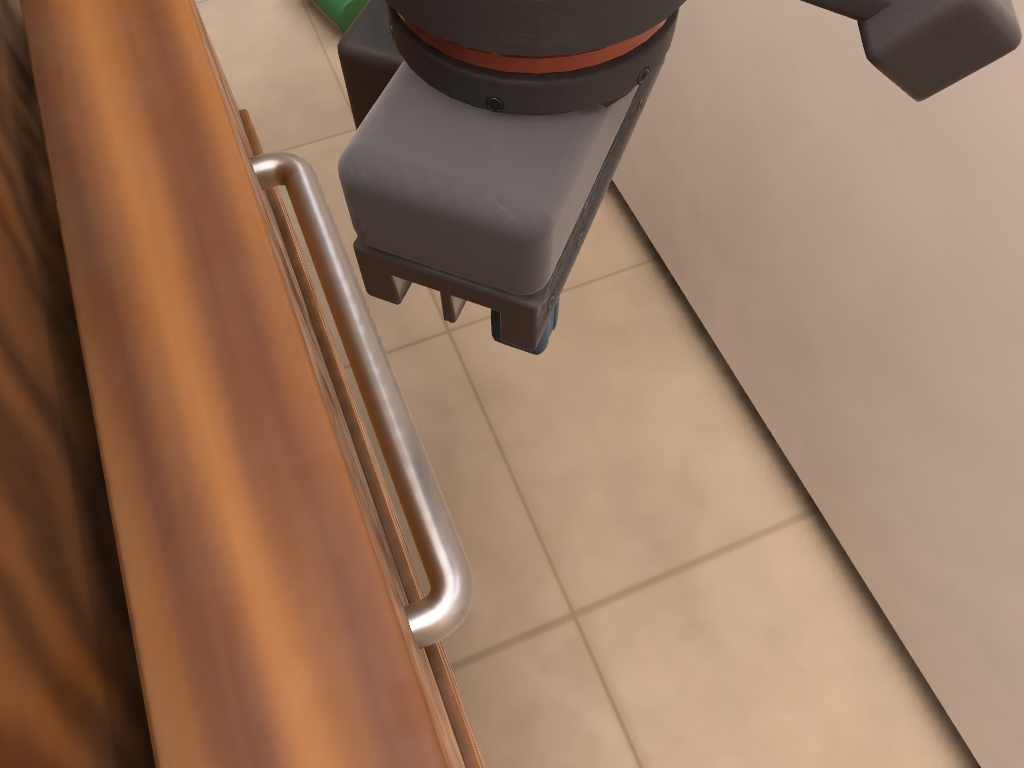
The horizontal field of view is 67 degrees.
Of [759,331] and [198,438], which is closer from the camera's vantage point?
[198,438]

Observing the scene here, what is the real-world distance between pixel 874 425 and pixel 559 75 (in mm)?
515

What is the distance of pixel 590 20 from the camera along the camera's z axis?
13.7cm

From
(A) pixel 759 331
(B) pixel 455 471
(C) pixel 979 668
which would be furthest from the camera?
(B) pixel 455 471

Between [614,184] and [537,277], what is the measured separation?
0.82 metres

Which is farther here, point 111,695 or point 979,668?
point 979,668

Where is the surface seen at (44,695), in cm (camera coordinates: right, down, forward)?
(-10.9, 7.3, 18.0)

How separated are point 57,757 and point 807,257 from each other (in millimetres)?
560

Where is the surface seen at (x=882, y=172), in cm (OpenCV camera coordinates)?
(23.3, -13.3, 48.5)

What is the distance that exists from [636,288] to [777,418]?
23.3cm

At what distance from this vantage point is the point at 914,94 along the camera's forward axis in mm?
166

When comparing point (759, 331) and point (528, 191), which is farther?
point (759, 331)

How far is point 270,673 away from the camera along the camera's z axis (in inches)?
8.23

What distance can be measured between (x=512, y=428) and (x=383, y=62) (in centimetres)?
62.3

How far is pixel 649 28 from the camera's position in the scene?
0.15 meters

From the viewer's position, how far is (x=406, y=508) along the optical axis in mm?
289

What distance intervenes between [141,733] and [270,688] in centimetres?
4.9

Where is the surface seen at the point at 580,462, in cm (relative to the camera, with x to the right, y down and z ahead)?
(6.9, 7.9, 77.4)

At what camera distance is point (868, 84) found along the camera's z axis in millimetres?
471

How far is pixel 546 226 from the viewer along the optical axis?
5.98 inches

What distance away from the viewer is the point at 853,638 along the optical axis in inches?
27.32

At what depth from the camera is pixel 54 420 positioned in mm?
242

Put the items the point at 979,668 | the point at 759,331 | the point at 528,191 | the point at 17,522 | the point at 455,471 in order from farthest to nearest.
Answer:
the point at 455,471 > the point at 759,331 > the point at 979,668 > the point at 17,522 > the point at 528,191
